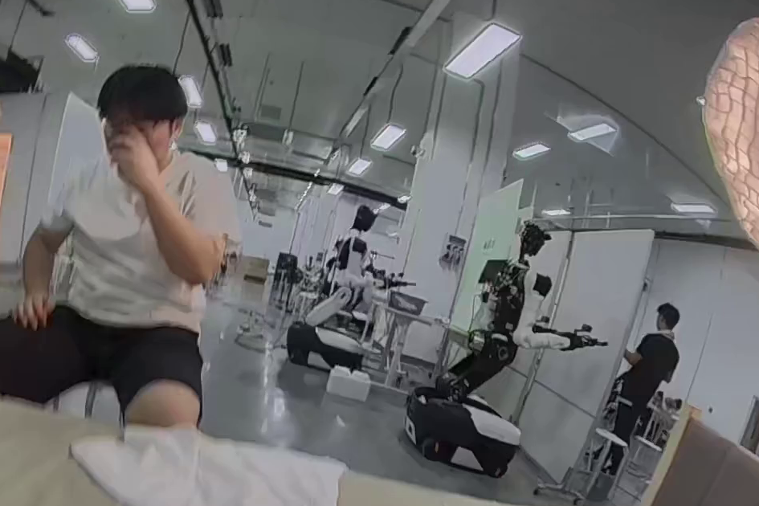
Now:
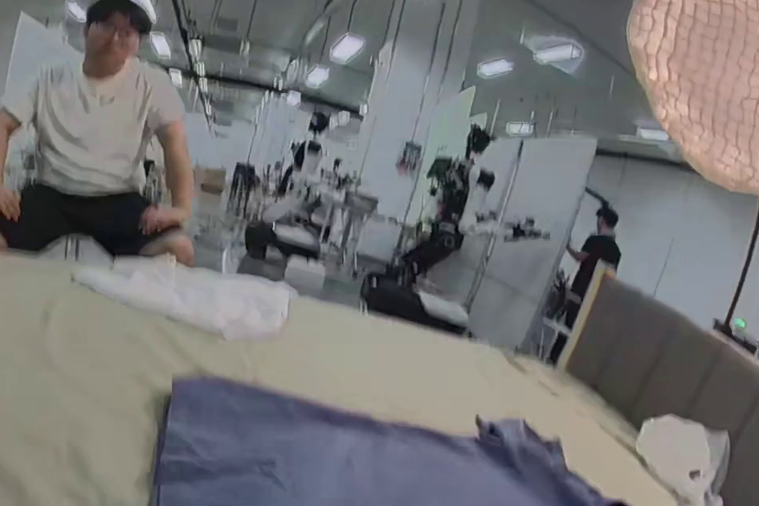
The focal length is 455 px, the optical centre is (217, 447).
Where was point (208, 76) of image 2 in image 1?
[252, 164]
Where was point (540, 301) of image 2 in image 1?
[596, 415]
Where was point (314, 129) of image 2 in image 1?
[359, 227]
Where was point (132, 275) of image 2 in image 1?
[145, 451]
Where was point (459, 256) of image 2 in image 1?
[510, 366]
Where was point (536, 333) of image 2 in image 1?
[588, 446]
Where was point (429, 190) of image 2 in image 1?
[480, 295]
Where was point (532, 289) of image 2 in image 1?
[587, 401]
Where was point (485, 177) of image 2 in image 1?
[541, 283]
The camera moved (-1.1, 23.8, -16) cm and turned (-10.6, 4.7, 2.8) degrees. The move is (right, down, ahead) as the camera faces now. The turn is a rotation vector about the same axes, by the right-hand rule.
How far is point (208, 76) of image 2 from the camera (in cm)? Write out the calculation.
Same point in image 1: (252, 164)
Lens distortion: too large to triangulate
Depth ≈ 547.5 cm
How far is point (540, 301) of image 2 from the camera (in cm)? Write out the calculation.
Same point in image 1: (596, 415)
Lens distortion: too large to triangulate
Depth ≈ 239.6 cm
